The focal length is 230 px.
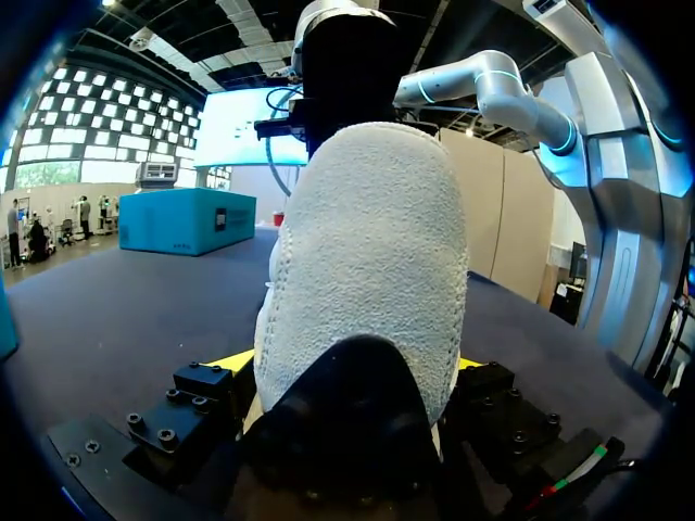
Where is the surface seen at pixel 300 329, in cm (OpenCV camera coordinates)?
(-1.5, 2.1, 7.2)

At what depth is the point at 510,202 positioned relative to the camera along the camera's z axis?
1970 mm

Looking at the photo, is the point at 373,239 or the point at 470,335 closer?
the point at 373,239

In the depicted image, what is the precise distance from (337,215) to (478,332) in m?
0.210

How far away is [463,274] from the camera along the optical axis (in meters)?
0.075

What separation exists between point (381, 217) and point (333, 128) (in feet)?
0.355

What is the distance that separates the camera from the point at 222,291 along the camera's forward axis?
0.250 meters

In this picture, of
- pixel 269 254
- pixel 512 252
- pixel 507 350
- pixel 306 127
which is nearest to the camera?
pixel 306 127

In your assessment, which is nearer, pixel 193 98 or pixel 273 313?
pixel 273 313

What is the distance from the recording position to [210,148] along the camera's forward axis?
1.321m

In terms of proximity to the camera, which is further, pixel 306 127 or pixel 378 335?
pixel 306 127

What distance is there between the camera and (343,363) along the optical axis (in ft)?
0.201

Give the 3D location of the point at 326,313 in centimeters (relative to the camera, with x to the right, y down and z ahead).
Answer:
(-0.6, 1.5, 7.1)

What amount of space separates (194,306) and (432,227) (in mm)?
232

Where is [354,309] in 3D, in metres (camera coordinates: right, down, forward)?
(0.003, 0.014, 0.070)

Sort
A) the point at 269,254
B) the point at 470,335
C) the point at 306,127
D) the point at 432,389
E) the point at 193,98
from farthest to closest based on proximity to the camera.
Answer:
the point at 193,98, the point at 269,254, the point at 470,335, the point at 306,127, the point at 432,389

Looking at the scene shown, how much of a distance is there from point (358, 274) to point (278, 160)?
1.612 m

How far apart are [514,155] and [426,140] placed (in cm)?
280.0

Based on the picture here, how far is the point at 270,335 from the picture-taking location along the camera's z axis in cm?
7.5

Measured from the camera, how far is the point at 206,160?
1338mm

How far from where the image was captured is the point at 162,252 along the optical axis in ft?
1.285

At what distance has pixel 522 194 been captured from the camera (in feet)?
6.295

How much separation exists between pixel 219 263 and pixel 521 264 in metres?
2.865
